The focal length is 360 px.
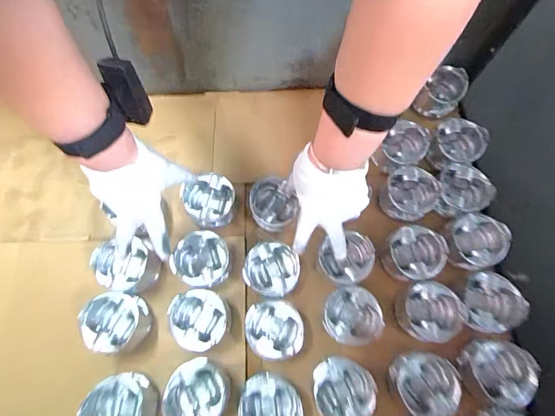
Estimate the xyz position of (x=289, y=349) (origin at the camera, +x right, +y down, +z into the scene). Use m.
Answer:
(0.018, 0.220, 0.552)

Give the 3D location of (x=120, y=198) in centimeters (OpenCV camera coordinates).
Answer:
(-19.5, -1.1, 44.2)

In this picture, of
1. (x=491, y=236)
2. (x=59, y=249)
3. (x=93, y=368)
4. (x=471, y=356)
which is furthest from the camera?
(x=93, y=368)

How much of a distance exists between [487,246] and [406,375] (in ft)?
0.817

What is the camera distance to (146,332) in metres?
0.567

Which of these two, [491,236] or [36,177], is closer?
[491,236]

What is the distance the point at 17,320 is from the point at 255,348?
0.428 metres

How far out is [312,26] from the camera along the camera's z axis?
22.89 inches

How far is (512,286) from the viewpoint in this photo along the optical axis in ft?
1.783

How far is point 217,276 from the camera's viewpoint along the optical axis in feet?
1.813

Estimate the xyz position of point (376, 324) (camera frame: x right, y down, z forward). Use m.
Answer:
(0.151, 0.178, 0.542)

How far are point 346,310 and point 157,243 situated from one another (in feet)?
1.029

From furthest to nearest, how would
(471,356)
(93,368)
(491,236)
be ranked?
(93,368)
(491,236)
(471,356)

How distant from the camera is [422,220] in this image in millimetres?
632

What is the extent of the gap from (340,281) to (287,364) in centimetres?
16.2

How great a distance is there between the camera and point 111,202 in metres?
0.442

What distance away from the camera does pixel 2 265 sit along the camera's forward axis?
0.635 metres

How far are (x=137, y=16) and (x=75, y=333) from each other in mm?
597

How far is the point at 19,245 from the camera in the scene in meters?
0.643

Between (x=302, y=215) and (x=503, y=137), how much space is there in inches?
15.38

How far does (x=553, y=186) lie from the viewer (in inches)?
20.70

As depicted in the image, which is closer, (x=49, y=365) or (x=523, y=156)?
(x=523, y=156)
